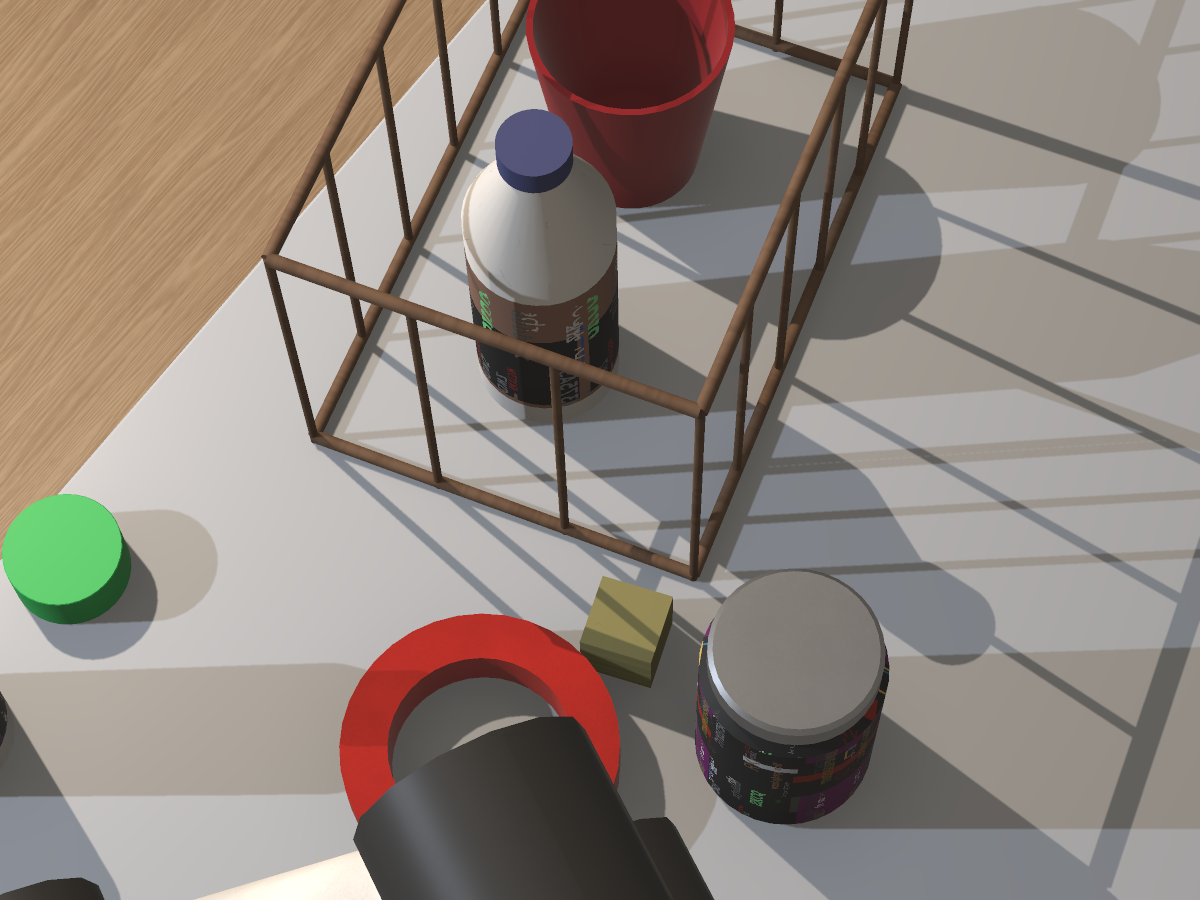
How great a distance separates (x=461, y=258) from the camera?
49.53 inches

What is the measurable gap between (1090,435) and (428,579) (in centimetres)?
29.7

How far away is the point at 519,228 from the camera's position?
1.088m

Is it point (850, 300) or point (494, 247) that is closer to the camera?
point (494, 247)

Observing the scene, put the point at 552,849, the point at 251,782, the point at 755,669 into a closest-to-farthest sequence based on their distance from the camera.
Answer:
1. the point at 552,849
2. the point at 755,669
3. the point at 251,782

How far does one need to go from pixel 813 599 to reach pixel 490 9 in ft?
1.150

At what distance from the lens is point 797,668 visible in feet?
3.457

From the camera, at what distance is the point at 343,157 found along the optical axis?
212.5cm

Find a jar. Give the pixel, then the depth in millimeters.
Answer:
(789, 695), 1049 millimeters

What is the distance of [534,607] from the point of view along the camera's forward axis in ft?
3.897

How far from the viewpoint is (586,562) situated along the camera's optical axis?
1.196 metres

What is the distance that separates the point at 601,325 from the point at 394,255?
0.135 metres

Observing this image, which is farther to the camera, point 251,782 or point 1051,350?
point 1051,350

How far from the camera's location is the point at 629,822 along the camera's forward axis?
81.3cm

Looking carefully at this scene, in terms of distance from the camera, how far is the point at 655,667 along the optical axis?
1.167m

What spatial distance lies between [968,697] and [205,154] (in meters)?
1.114

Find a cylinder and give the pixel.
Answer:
[66, 559]

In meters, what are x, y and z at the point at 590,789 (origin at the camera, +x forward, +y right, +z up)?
(0.805, -0.003, -0.099)

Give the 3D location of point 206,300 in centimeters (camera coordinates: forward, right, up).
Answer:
(207.6, -29.5, 11.2)
